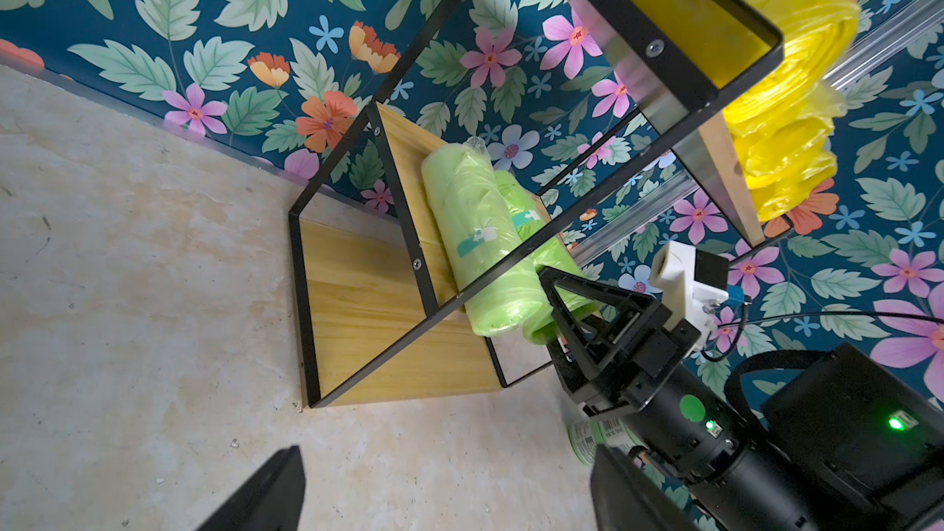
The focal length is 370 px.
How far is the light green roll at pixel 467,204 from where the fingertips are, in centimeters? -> About 18.8 centimeters from the light green roll at pixel 467,204.
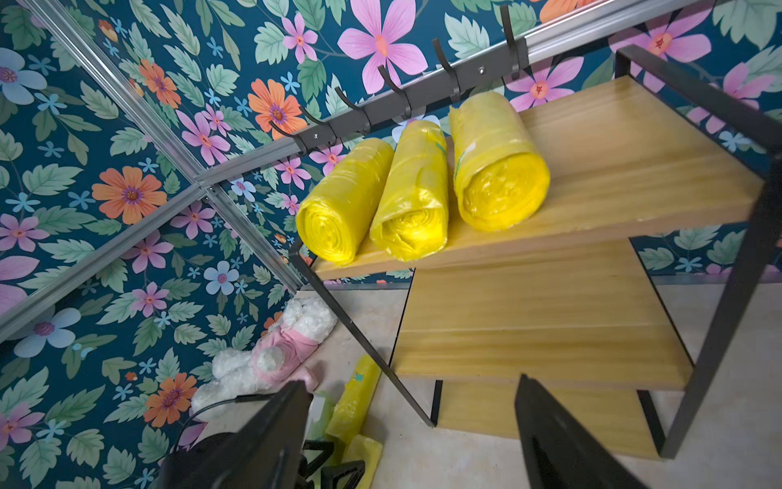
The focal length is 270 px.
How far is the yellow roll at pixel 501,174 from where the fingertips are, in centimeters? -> About 12.0 centimeters from the yellow roll at pixel 501,174.
